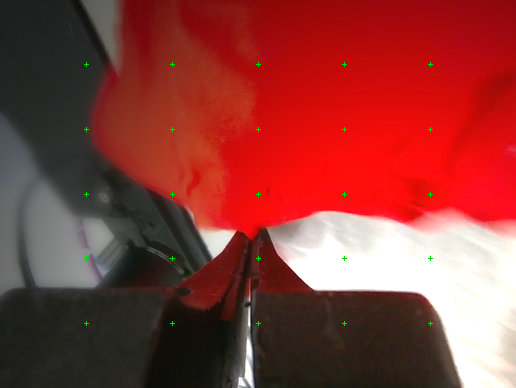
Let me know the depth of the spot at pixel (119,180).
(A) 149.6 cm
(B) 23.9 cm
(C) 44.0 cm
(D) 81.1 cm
B
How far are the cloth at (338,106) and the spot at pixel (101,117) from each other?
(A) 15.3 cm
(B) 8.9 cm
A
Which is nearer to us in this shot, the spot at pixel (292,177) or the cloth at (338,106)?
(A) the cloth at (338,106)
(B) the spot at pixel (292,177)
A
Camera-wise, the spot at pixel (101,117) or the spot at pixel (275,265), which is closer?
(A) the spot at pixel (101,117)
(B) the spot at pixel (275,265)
B
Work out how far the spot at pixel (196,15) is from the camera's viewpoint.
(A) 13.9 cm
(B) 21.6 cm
A
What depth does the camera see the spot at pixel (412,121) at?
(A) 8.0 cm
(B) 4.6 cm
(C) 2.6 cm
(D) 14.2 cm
D
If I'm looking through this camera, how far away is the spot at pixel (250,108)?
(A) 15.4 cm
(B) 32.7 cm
A
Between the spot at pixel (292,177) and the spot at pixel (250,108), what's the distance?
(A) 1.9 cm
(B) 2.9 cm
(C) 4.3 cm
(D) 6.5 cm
C
